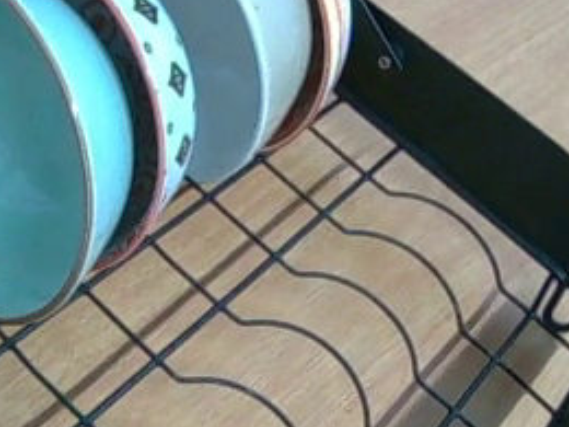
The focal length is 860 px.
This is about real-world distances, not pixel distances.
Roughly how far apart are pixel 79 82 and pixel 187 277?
0.364 feet

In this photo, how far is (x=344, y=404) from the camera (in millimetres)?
336

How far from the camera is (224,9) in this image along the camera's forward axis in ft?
0.96

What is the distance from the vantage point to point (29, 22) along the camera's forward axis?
0.742 ft

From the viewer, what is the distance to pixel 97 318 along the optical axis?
320 millimetres

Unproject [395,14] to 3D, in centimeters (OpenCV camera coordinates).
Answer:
(6.2, -11.3, 51.9)

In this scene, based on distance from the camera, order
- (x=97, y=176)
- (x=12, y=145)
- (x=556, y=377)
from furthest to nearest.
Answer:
(x=556, y=377) → (x=12, y=145) → (x=97, y=176)

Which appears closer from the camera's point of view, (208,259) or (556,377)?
(208,259)

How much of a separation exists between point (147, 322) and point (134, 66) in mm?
111

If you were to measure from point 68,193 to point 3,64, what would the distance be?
0.05m

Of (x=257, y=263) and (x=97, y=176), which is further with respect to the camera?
(x=257, y=263)

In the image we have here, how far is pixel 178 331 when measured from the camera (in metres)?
0.33

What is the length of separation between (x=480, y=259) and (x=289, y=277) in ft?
0.33

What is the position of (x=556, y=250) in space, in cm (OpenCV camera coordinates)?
(11.9, 1.7, 39.0)

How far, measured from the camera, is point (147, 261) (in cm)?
34.5

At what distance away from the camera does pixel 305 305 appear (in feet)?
1.18

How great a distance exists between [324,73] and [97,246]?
12.3 cm

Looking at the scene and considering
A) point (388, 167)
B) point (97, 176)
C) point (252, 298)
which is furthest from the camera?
point (388, 167)

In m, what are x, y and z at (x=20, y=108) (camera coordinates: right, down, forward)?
(-0.093, -0.037, 0.298)

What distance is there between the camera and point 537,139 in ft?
1.22

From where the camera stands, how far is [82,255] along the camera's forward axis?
0.24 m

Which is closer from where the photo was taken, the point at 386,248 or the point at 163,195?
the point at 163,195
